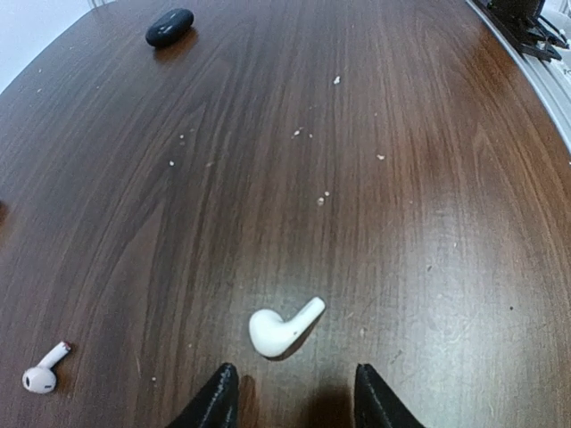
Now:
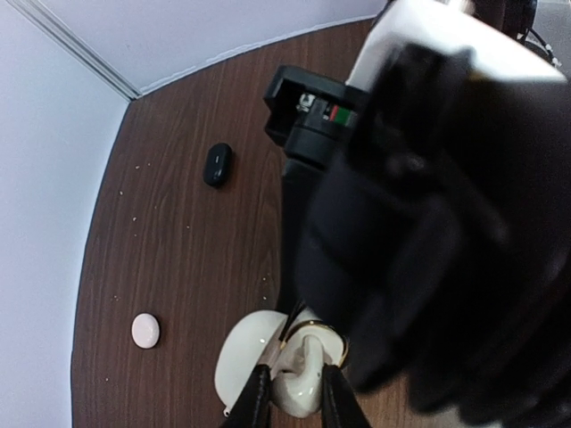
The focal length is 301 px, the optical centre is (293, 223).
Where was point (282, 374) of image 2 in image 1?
moved
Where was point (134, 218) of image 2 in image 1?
[39, 89]
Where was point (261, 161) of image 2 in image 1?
[228, 29]
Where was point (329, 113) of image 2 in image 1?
moved
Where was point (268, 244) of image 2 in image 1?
[206, 95]
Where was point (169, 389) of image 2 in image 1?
out of view
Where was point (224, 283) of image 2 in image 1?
[114, 142]
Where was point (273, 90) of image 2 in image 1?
moved
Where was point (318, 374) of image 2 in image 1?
moved
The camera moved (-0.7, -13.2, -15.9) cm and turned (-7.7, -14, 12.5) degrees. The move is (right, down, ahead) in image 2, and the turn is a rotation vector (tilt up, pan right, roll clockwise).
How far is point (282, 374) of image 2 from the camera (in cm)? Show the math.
Match in image 1: it moved, so can't triangulate
Estimated depth ≈ 9.5 cm
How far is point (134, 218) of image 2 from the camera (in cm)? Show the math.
Match in image 1: (39, 89)
Lens distortion: too large to triangulate
Estimated depth ≈ 46.9 cm
